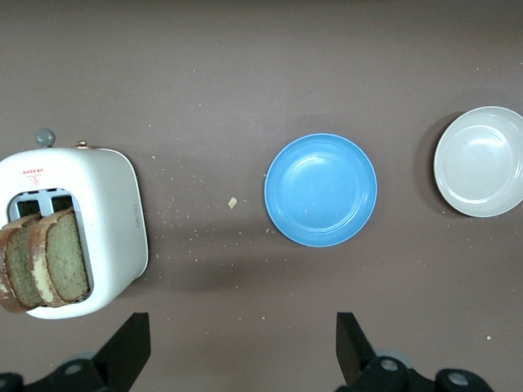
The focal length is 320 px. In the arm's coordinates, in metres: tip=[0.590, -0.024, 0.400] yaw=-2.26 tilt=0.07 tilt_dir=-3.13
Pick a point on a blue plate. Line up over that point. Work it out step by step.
Blue plate: pixel (320, 181)
Going straight down, the gripper lands at: (248, 203)
Error right in the image ≈ 0.128 m
Error up in the image ≈ 0.036 m
Image right, in the arm's axes = (cos(yaw), sin(yaw)) = (cos(-2.26), sin(-2.26)) = (-0.636, -0.772)
Image up, in the arm's axes = (-sin(yaw), cos(yaw)) = (0.772, -0.636)
Move = error right · image right + error up · image up = 0.128 · (-0.636, -0.772) + 0.036 · (0.772, -0.636) = (-0.054, -0.122) m
Goal = tip + move = (0.590, -0.024) + (-0.054, -0.122) = (0.536, -0.146) m
Distance to move = √((-0.054)² + (-0.122)²) = 0.133 m
Lined up to begin with (within 0.02 m)? 0.133 ≥ 0.02, so no
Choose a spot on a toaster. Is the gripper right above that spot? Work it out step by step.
Toaster: pixel (47, 180)
Going straight down, the gripper lands at: (248, 203)
Error right in the image ≈ -0.244 m
Error up in the image ≈ 0.061 m
Image right, in the arm's axes = (cos(yaw), sin(yaw)) = (cos(-2.26), sin(-2.26)) = (-0.636, -0.772)
Image up, in the arm's axes = (-sin(yaw), cos(yaw)) = (0.772, -0.636)
Move = error right · image right + error up · image up = -0.244 · (-0.636, -0.772) + 0.061 · (0.772, -0.636) = (0.202, 0.150) m
Goal = tip + move = (0.590, -0.024) + (0.202, 0.150) = (0.792, 0.126) m
Distance to move = √(0.202² + 0.150²) = 0.252 m
Lined up (within 0.02 m)? 0.252 ≥ 0.02, so no
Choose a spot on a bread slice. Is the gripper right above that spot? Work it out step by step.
Bread slice: pixel (57, 265)
Going straight down, the gripper lands at: (248, 203)
Error right in the image ≈ -0.214 m
Error up in the image ≈ -0.033 m
Image right, in the arm's axes = (cos(yaw), sin(yaw)) = (cos(-2.26), sin(-2.26)) = (-0.636, -0.772)
Image up, in the arm's axes = (-sin(yaw), cos(yaw)) = (0.772, -0.636)
Move = error right · image right + error up · image up = -0.214 · (-0.636, -0.772) + (-0.033) · (0.772, -0.636) = (0.111, 0.186) m
Goal = tip + move = (0.590, -0.024) + (0.111, 0.186) = (0.701, 0.162) m
Distance to move = √(0.111² + 0.186²) = 0.217 m
Lined up (within 0.02 m)? 0.217 ≥ 0.02, so no
